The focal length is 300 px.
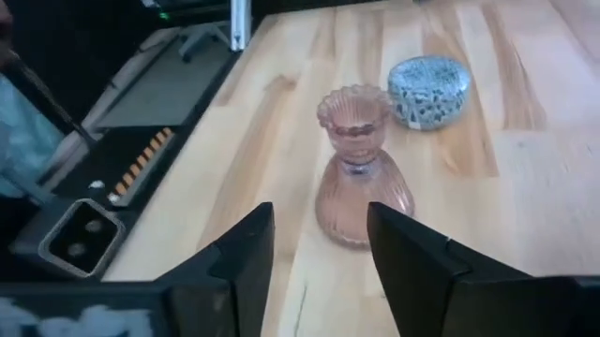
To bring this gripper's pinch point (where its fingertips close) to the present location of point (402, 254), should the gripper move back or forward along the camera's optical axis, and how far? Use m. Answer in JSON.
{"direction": "back", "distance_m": 0.029}

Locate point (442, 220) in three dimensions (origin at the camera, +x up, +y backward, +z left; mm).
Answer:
(-35, -200, -95)

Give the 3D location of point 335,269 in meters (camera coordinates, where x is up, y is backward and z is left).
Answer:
(-0.065, -0.192, -0.023)

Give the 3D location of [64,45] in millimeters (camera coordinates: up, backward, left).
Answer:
(849, -2106, 1630)

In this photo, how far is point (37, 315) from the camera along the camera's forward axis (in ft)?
0.109

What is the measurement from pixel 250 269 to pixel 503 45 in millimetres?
361

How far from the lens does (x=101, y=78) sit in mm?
2391

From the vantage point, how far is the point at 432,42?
341 mm

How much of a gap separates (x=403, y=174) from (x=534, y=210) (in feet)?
0.274

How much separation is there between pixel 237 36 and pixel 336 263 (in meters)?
0.363

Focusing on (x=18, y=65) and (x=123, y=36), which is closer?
(x=18, y=65)

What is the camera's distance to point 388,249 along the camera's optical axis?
0.289 feet

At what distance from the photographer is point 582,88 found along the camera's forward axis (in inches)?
9.88

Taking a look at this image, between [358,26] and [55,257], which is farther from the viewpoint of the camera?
[358,26]

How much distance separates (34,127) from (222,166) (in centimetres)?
209.4

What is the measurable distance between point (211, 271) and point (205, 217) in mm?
189

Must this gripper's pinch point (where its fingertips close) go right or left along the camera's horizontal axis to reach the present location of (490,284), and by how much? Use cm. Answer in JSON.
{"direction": "right", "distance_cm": 2.4}

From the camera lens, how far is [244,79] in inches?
14.65

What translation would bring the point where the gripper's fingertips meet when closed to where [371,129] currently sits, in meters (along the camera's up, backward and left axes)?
(0.038, -0.048, -0.027)

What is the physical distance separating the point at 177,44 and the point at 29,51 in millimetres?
1098

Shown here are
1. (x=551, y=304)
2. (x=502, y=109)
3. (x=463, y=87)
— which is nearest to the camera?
(x=551, y=304)

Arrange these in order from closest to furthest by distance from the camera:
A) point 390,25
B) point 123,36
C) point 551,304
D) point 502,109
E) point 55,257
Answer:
point 551,304
point 55,257
point 502,109
point 390,25
point 123,36

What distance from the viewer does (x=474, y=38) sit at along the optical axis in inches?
12.97

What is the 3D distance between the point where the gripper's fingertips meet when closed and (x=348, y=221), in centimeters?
9.3

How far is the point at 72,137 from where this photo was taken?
1.995 m

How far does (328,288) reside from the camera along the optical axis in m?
0.185

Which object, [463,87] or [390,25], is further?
[390,25]
